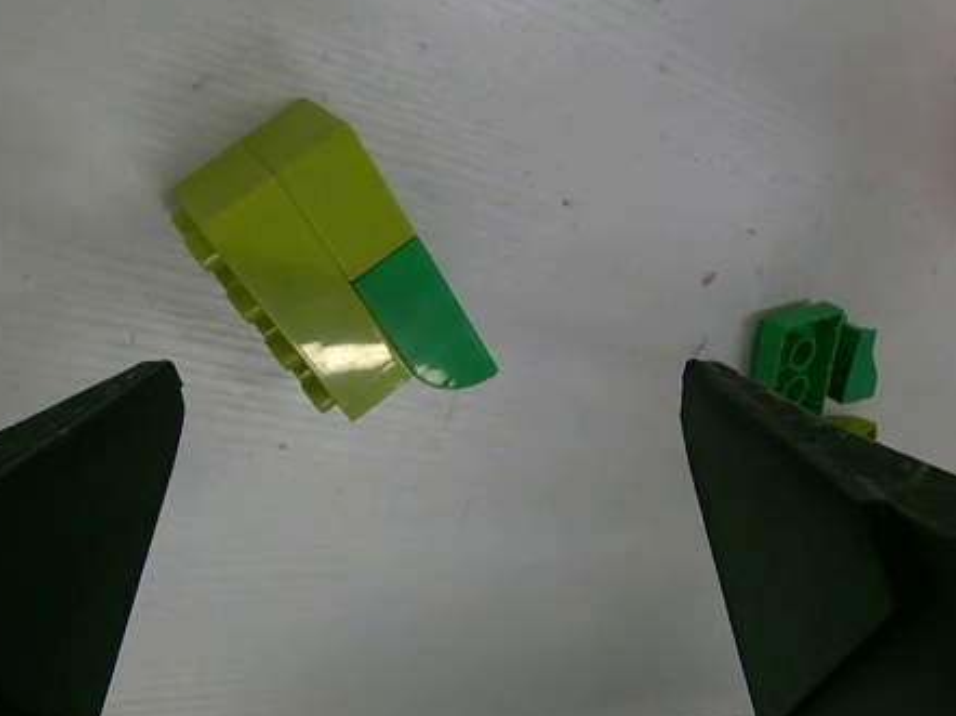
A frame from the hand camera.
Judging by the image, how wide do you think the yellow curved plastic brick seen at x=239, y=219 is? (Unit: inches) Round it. 1
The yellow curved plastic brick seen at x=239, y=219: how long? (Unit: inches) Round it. 3
